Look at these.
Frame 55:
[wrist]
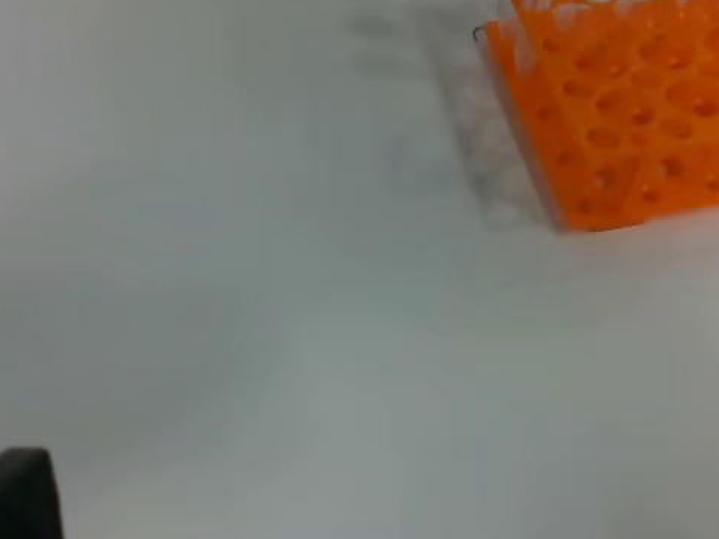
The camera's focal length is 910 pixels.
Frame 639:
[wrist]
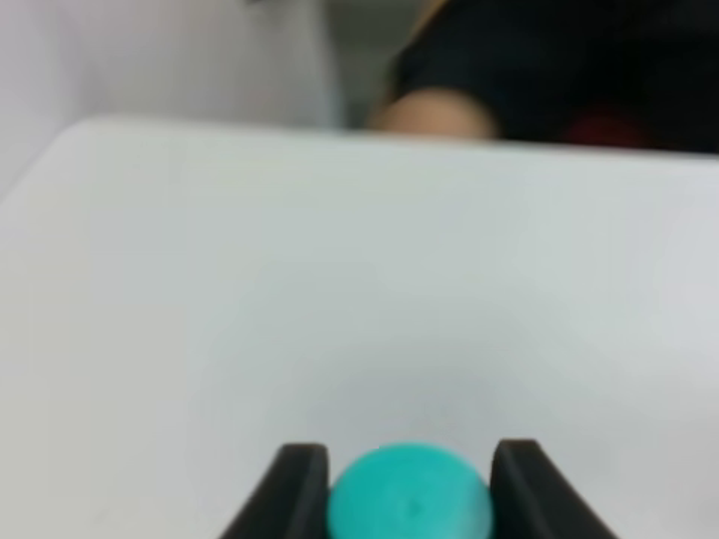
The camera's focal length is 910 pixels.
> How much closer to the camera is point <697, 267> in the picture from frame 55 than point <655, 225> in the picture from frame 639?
15.8 centimeters
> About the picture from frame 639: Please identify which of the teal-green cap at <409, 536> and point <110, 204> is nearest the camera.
The teal-green cap at <409, 536>
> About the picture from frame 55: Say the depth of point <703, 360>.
40.3 centimeters
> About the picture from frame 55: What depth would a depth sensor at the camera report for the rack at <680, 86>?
44.1 centimeters
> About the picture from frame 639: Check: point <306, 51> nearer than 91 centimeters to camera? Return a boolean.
False
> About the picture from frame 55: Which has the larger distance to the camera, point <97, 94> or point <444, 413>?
Point <97, 94>
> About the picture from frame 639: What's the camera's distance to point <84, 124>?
80.3 centimeters
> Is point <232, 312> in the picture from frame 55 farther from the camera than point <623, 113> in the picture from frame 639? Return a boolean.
False
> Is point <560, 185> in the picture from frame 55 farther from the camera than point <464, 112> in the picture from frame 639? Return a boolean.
False
